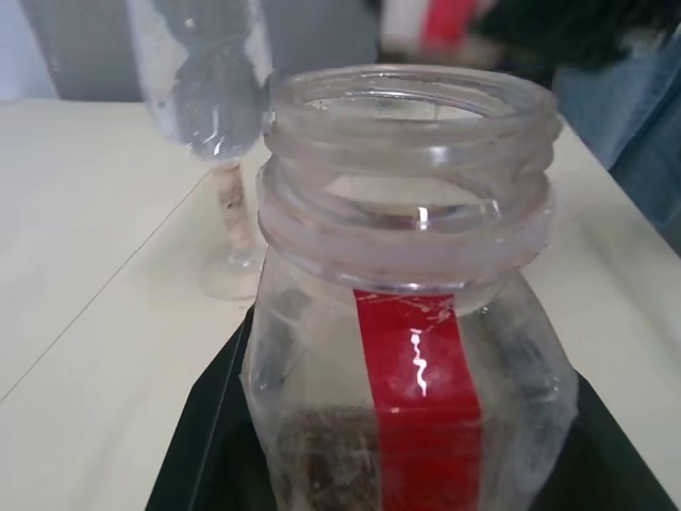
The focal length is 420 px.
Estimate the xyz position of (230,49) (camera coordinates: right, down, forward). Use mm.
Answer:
(-52, -97, 195)

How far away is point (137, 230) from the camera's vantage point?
1.189 feet

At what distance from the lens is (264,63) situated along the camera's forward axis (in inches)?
8.32

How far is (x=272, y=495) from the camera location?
0.205 feet

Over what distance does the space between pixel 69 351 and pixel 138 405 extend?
6.9 centimetres

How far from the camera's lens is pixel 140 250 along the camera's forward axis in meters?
0.34

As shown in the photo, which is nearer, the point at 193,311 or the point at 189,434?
the point at 189,434

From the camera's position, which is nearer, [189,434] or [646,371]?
[189,434]

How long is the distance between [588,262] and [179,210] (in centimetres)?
34.2

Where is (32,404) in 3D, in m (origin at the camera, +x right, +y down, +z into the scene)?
(-0.167, 0.079, 0.224)

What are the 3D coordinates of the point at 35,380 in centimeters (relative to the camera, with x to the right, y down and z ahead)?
(-17.4, 7.0, 23.6)

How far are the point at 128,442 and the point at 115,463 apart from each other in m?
0.01

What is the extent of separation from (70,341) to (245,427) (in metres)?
0.25

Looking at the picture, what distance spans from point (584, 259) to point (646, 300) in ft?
0.16

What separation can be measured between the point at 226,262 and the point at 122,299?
74 millimetres

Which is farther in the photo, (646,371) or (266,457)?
(646,371)

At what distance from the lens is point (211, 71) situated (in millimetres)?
199

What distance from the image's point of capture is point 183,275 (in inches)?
12.15

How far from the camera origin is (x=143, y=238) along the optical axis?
0.35m

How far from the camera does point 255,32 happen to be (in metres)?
0.20

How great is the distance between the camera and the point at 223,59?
197 mm
